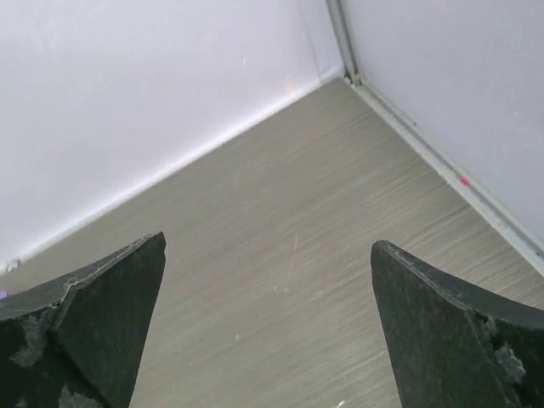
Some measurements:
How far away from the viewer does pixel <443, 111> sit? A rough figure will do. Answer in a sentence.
Seen from the camera, pixel <443, 111> lies at a depth of 53 cm.
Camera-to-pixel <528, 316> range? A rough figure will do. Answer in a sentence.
Pixel <528, 316> appears at a camera distance of 7 cm.
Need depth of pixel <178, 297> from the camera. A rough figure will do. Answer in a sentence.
As far as I can tell, pixel <178, 297> is 60 cm from the camera.
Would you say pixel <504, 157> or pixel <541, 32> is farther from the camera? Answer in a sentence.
Between pixel <504, 157> and pixel <541, 32>, the object deeper in the scene is pixel <504, 157>.
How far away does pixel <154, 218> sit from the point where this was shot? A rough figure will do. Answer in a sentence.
From the viewpoint of this photo, pixel <154, 218> is 74 cm away.
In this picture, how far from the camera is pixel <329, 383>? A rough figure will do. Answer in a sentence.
The depth at pixel <329, 383> is 44 cm.
